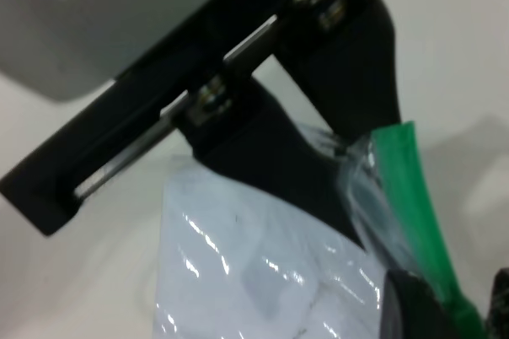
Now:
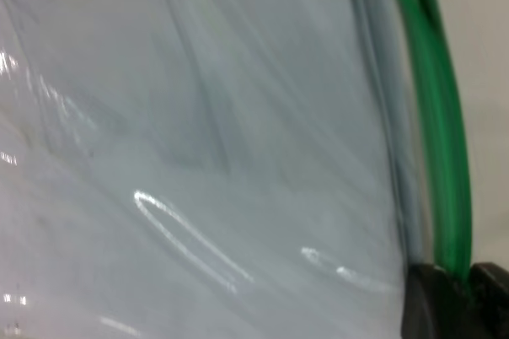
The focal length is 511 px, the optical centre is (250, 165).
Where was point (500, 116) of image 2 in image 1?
out of view
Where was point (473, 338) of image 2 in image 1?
on the gripper
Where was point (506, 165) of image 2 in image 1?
out of view
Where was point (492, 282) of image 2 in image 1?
on the gripper
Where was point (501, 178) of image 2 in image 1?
out of view
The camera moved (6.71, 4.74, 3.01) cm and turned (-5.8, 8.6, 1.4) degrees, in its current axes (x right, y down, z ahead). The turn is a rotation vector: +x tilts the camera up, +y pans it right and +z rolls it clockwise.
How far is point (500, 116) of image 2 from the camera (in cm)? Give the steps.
Match in image 1: out of view, so can't triangulate
Estimated depth ≈ 18.6 cm
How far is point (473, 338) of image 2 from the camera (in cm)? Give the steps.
Match in image 1: it moves with the camera, so can't triangulate
Estimated depth ≈ 9.1 cm
